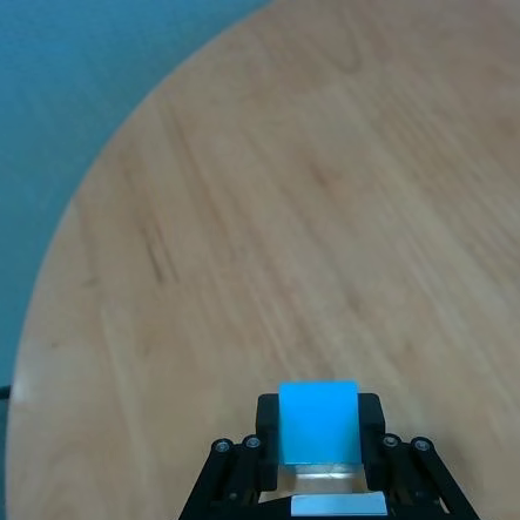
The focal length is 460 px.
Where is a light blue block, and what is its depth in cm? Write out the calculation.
Location: (317, 410)
Endpoints: (319, 383), (320, 463)
Size in the image = √((320 - 319)² + (463 - 383)²) = 80 px
True size ≈ 2.8 cm
Depth = focal length × true size / size in the image = 460 × 2.8 / 80 = 16.1 cm
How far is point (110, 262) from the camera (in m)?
0.253
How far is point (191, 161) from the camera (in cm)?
28.1
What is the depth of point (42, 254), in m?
0.628
